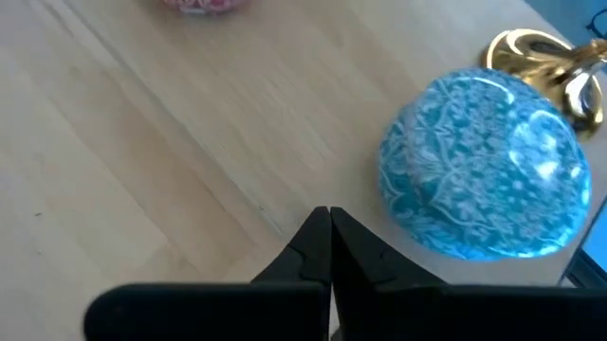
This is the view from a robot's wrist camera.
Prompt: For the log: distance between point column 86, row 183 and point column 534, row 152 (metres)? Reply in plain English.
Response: A string stretched from point column 86, row 183 to point column 534, row 152 would measure 0.277 m.

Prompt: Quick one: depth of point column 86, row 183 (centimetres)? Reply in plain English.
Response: Point column 86, row 183 is at a depth of 23.6 cm.

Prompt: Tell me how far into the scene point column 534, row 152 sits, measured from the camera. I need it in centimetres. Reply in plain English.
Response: Along the camera's viewing axis, point column 534, row 152 is 9.5 cm out.

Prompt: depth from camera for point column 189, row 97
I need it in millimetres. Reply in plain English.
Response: Measured from the camera, point column 189, row 97 is 119 mm away.

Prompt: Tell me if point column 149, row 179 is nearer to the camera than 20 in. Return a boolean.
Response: True

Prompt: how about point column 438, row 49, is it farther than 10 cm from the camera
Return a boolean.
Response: True

